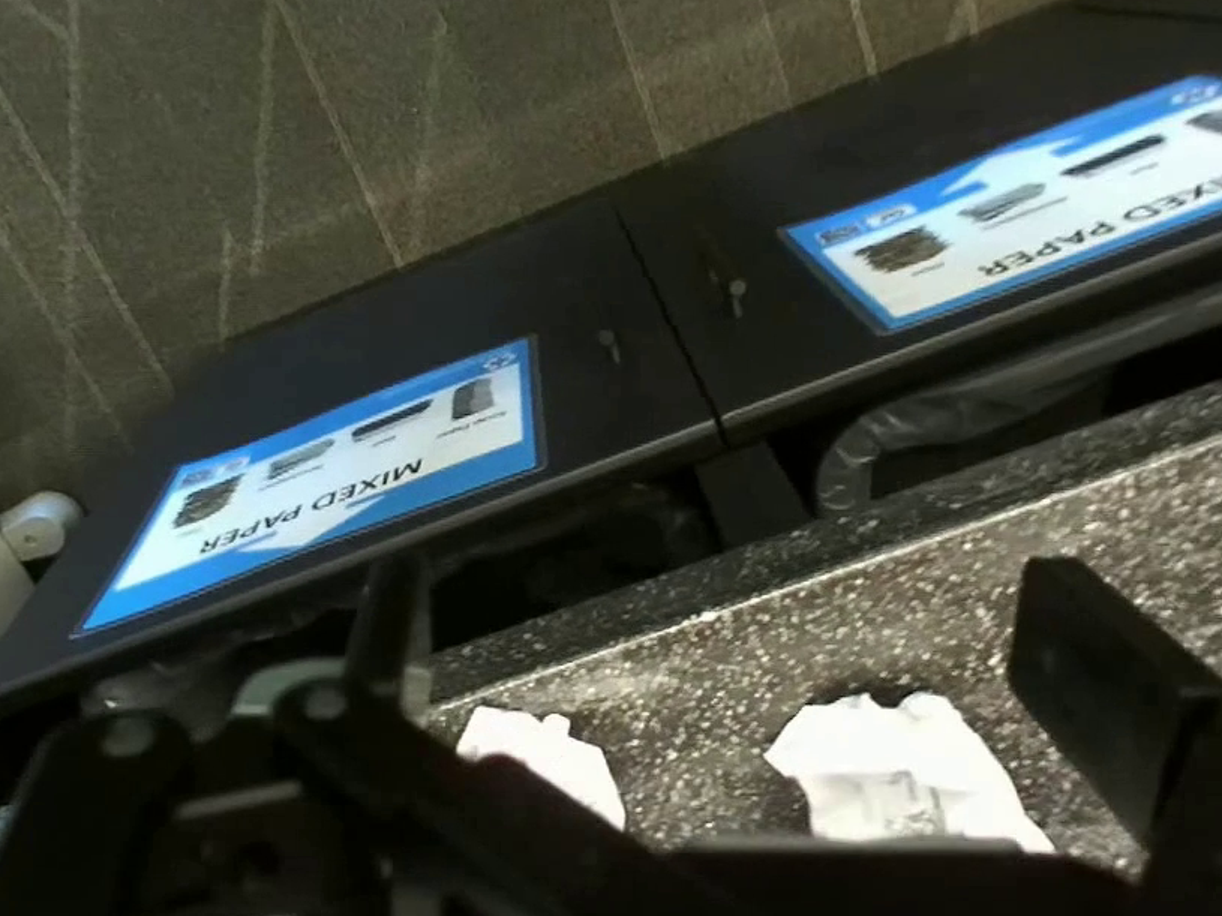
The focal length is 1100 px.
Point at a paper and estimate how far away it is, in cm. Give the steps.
Position in the image: (895, 768)
Endpoints: (767, 759), (1007, 774)
Span in pixels = √((1007 − 767)² + (774 − 759)²) = 240 px
Real span ≈ 8.2 cm
Depth = focal length × real span / span in pixels = 1100 × 8.2 / 240 = 37.6 cm
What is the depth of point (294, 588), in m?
0.592
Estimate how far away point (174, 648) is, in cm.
60.7
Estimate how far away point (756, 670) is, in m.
0.401
